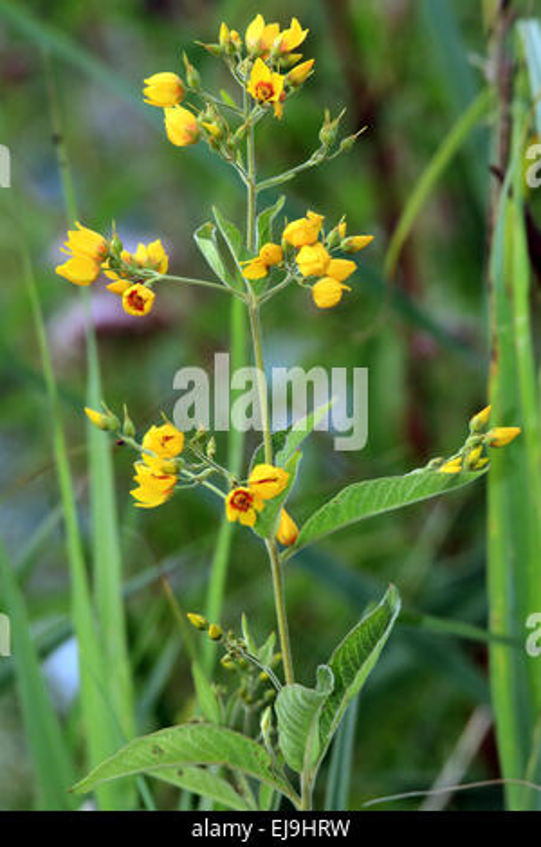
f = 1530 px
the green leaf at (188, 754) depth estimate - 63.3 cm
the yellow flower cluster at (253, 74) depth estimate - 60.2 cm
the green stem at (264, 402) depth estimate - 60.0 cm
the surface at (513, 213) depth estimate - 88.3 cm
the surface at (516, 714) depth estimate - 86.8 cm
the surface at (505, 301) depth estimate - 87.6 cm
